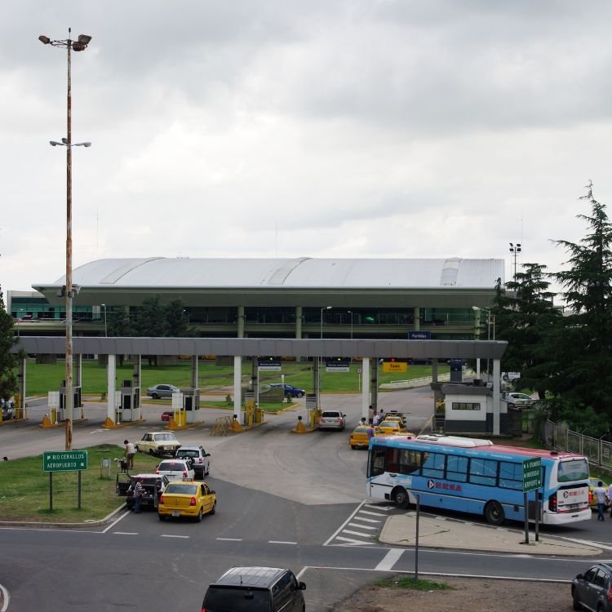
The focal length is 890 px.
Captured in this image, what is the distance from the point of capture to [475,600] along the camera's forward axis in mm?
21328

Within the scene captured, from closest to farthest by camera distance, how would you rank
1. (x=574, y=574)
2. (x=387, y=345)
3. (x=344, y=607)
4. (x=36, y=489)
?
(x=344, y=607) < (x=574, y=574) < (x=36, y=489) < (x=387, y=345)

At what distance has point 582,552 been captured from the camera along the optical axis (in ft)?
90.7

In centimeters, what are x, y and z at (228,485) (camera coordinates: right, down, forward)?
(-356, 823, 4069)

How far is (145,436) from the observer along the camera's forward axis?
5222cm

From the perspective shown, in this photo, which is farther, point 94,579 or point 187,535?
point 187,535

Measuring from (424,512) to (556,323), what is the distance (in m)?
29.3

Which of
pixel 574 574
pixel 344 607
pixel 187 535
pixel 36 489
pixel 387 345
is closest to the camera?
pixel 344 607

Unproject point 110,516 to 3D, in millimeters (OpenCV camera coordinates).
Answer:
(-7026, 7554, 32000)

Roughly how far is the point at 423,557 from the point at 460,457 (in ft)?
24.0

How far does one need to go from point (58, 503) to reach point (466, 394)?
35618 millimetres

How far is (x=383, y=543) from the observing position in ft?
94.7

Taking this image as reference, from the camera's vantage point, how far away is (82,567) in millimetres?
24156

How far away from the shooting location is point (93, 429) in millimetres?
65750

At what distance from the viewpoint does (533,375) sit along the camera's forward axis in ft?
201

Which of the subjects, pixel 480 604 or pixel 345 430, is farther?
pixel 345 430

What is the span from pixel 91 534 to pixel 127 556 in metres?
4.12

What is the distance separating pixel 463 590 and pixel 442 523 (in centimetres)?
1038

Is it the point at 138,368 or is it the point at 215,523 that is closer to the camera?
the point at 215,523

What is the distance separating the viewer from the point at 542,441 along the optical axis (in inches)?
2253

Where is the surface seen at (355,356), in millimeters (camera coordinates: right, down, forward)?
(3598, 3658, 64875)

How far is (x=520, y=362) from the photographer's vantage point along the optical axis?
76.0 meters

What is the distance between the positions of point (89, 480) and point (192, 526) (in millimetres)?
10924
